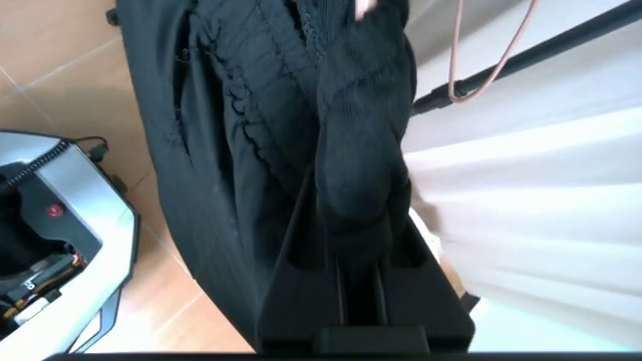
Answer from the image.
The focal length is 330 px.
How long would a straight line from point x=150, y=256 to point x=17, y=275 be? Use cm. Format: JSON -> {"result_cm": 35.9}
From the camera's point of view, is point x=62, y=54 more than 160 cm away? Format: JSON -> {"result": false}
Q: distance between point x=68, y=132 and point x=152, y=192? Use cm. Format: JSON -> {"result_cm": 31.1}
